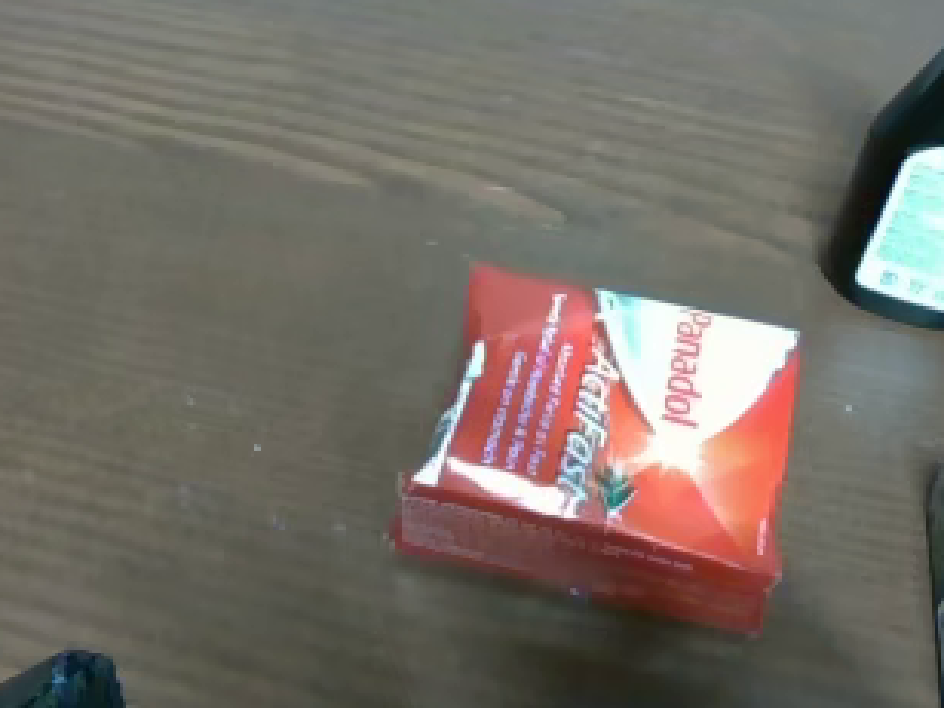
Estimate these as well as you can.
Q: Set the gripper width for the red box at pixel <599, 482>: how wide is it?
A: About 7.5 cm.
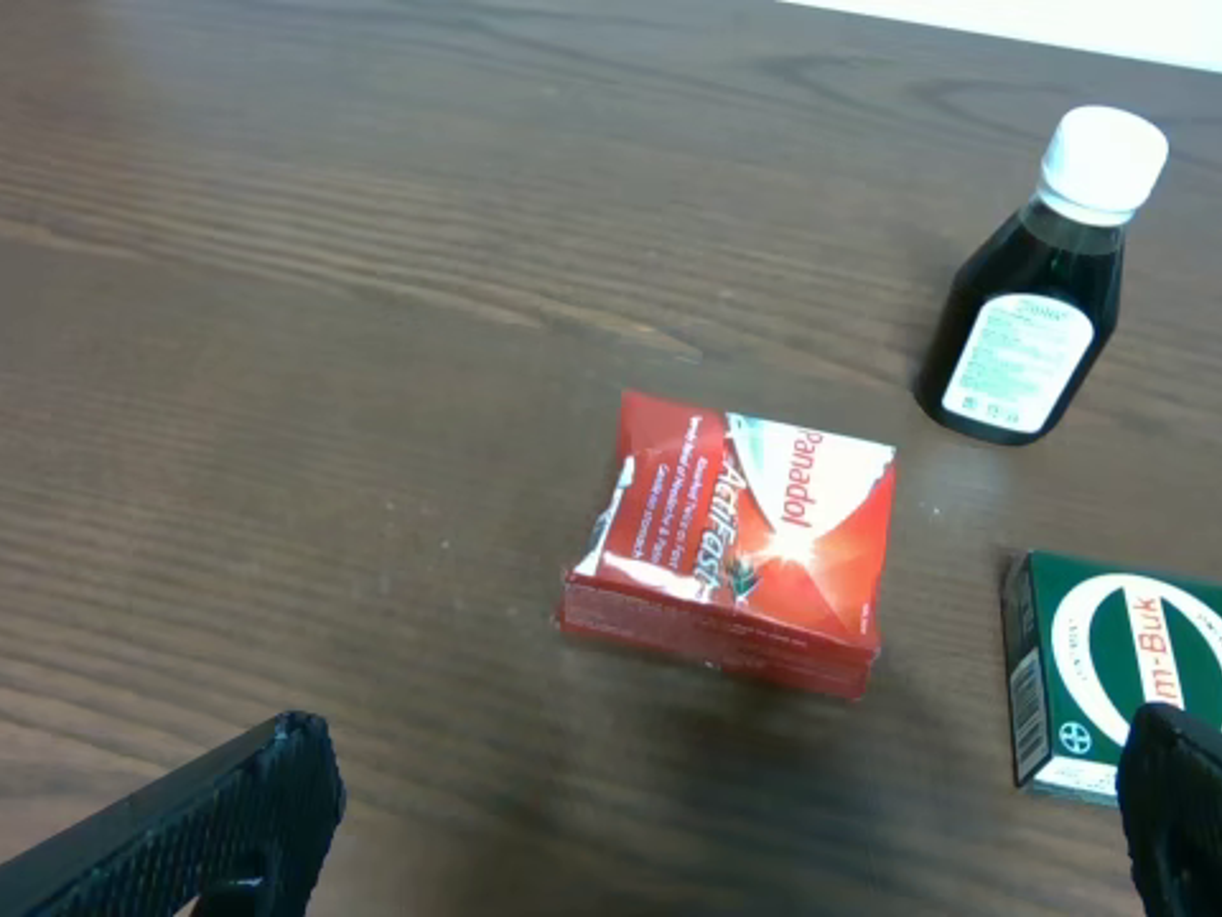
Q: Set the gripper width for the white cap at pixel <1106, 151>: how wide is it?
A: About 3.0 cm.
